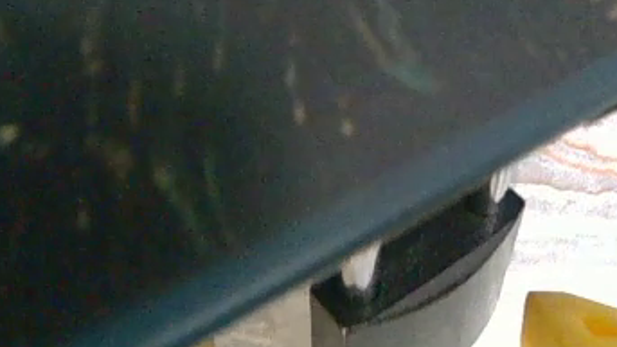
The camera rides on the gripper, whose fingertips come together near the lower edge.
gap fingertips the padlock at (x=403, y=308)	1.2cm
